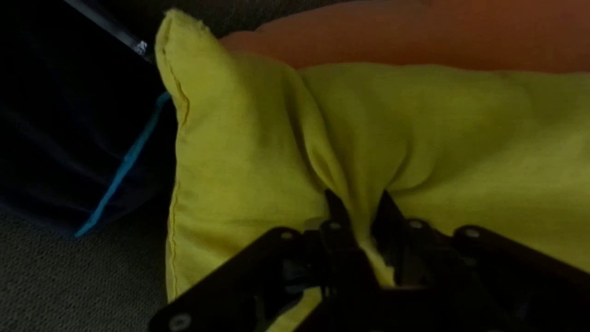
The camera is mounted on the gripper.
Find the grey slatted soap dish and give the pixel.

Not in the image.

How far away from the viewer does the yellow throw pillow @ (377, 148) sit? (Unit: inches) A rough figure will do. Don't use digits.

Six inches.

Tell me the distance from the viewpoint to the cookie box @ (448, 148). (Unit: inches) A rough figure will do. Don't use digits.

No cookie box in this image.

